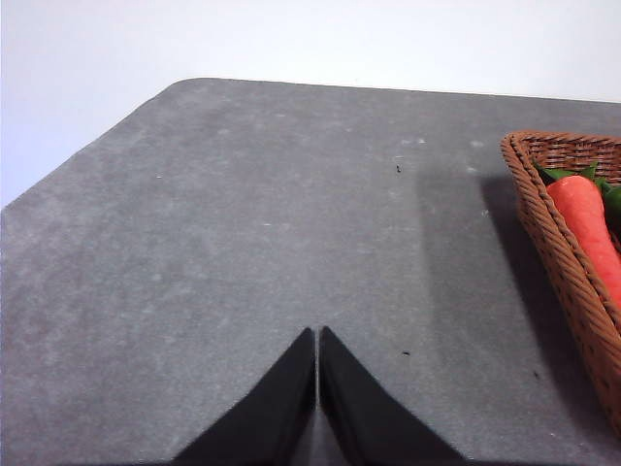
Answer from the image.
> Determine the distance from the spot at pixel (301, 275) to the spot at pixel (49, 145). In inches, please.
27.8 in
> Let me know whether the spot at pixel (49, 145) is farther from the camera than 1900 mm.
no
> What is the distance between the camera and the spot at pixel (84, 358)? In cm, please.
26.0 cm
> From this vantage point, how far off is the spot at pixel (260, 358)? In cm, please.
26.3 cm
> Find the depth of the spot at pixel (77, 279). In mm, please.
317 mm
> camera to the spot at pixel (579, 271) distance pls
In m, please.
0.237 m
